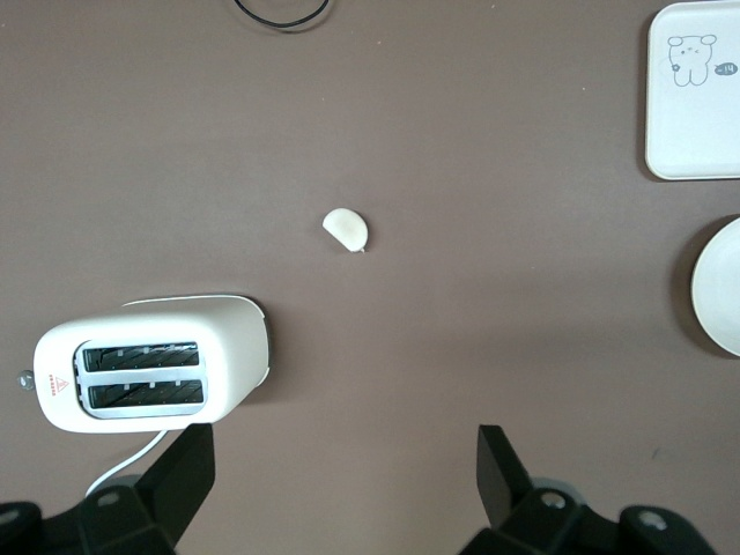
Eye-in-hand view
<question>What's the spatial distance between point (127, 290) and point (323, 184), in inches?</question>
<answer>around 12.4in</answer>
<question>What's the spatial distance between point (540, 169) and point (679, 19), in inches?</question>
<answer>around 10.0in</answer>
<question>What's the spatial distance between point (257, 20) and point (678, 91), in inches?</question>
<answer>around 22.2in</answer>
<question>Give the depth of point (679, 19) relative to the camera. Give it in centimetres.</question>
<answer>around 57.3cm</answer>
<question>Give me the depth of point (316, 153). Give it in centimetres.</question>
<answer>around 60.6cm</answer>
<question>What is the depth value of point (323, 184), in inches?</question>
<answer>around 24.0in</answer>
